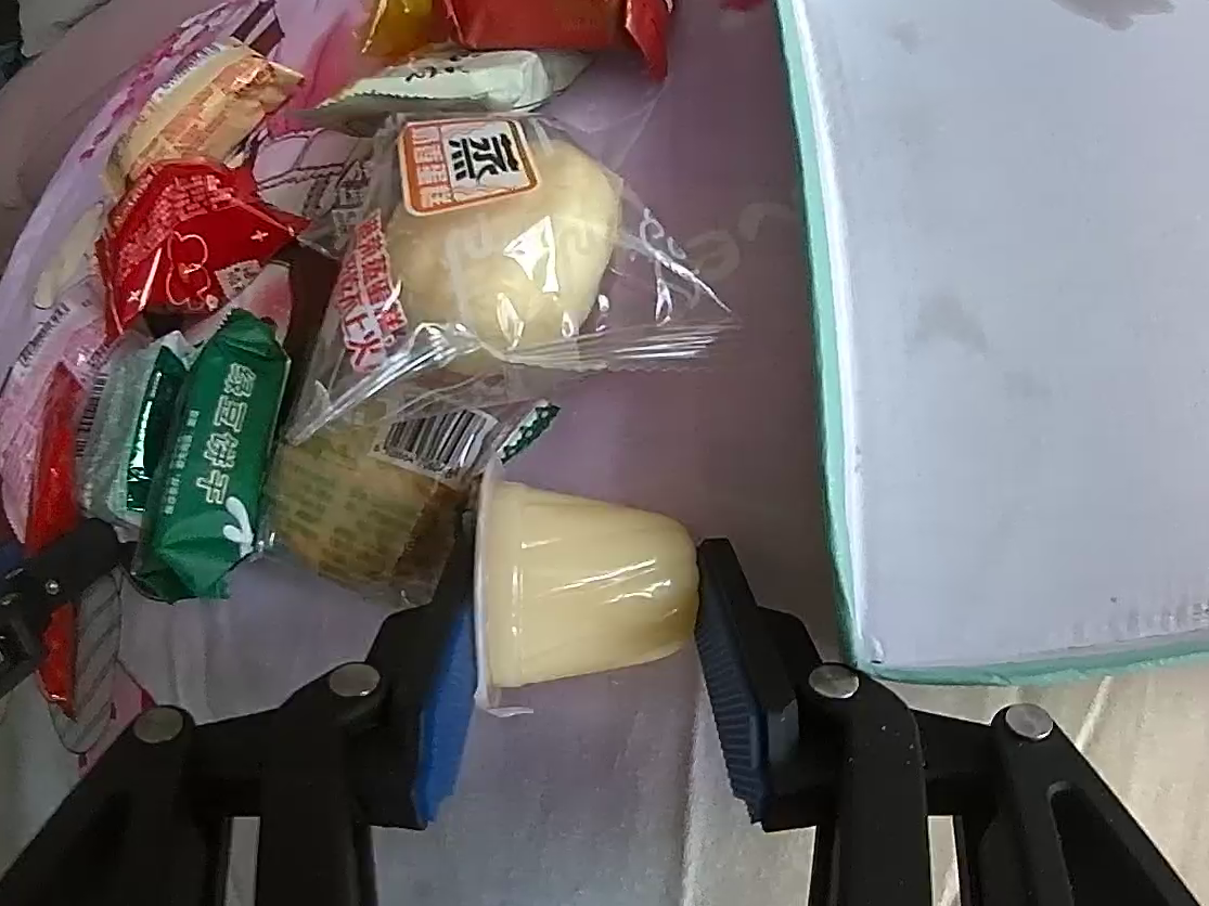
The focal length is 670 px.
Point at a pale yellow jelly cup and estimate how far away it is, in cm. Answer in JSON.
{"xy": [587, 587], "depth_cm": 10.5}
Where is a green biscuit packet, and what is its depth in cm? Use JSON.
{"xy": [202, 514], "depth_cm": 13.8}
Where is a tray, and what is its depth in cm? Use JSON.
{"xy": [1117, 142], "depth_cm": 12.4}
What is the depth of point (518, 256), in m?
0.12
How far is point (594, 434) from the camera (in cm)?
14.6
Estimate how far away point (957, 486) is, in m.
0.11
